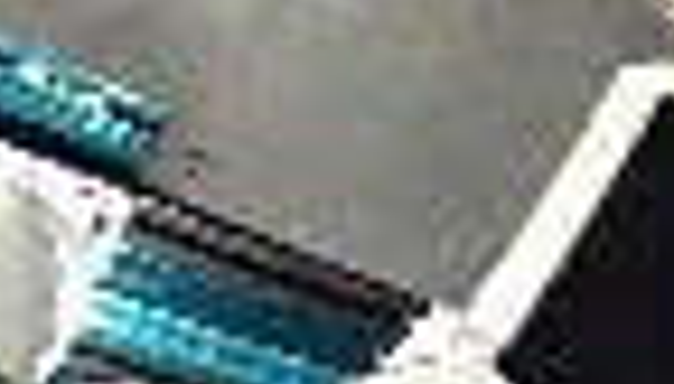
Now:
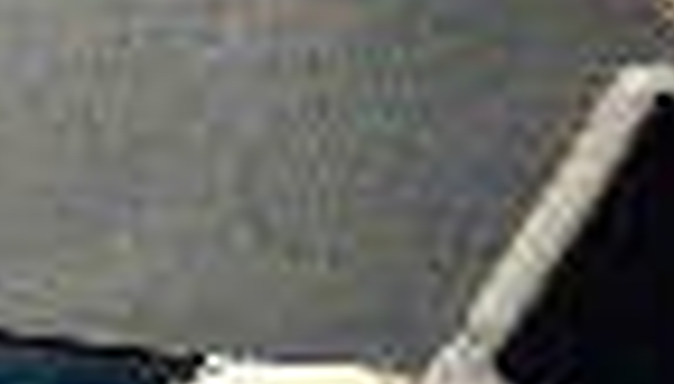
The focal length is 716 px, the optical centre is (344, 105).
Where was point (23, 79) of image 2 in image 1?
[249, 1]
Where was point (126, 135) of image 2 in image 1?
[323, 54]
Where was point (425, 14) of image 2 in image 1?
out of view
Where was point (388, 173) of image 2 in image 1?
[545, 119]
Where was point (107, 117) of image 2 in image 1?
[309, 37]
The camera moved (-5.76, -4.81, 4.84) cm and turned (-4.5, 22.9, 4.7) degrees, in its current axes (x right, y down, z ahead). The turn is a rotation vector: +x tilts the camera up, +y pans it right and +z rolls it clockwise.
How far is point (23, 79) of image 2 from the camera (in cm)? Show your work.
In image 1: (249, 1)
Lens distortion: too large to triangulate
Estimated depth ≈ 19.7 cm
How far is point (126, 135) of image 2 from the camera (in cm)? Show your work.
In image 1: (323, 54)
Lens distortion: small
With the camera's turn undone = (323, 54) rotated by (4.5, -22.9, -4.7) degrees = (8, 3)
Parallax in y = 3 - 135 = -132 px
Pixels from centre = 3 - 105 = -102 px
Depth = (focal length × move down - pixels from centre × move ahead) / parallax = (716 × (-4.81) - (-102) × 4.84) / (-132) = (-3443.96 - (-493.68)) / (-132) = -2950.28 / (-132) = 22.4 cm
